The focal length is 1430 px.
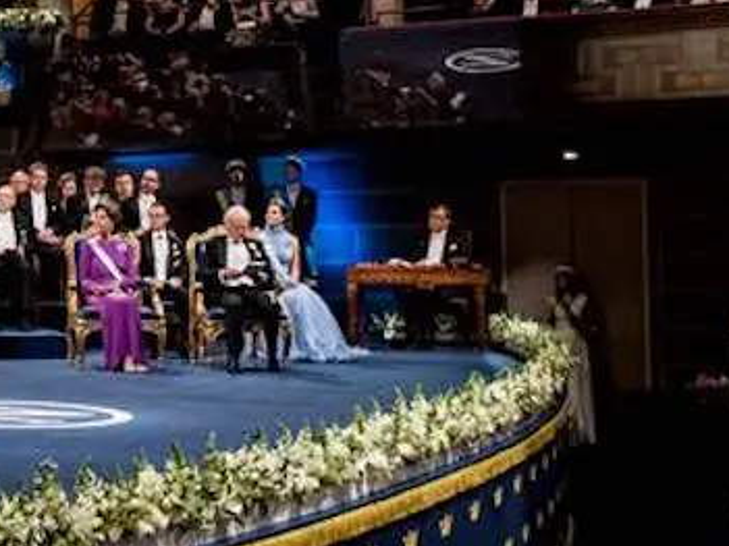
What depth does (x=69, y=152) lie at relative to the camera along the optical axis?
1471 centimetres

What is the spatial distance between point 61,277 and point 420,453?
25.0ft

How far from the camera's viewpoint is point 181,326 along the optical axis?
11.4 metres

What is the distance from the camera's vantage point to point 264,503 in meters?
4.05

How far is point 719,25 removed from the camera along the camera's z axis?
13543mm

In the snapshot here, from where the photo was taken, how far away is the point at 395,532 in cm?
495

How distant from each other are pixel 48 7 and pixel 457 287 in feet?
18.0

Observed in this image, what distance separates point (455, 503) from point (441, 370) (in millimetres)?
4569

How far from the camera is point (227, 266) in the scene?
34.1 feet

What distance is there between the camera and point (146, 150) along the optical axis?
47.9 ft

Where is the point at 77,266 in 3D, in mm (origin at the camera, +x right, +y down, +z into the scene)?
(-2020, -49, 10111)

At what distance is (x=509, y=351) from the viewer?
39.3 ft

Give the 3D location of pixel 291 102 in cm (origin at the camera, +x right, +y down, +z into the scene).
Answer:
(-72, -166, 1423)

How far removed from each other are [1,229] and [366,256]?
498cm

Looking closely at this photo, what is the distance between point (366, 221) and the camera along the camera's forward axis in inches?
636

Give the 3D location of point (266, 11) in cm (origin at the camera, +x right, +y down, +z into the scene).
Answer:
(-100, -266, 1485)
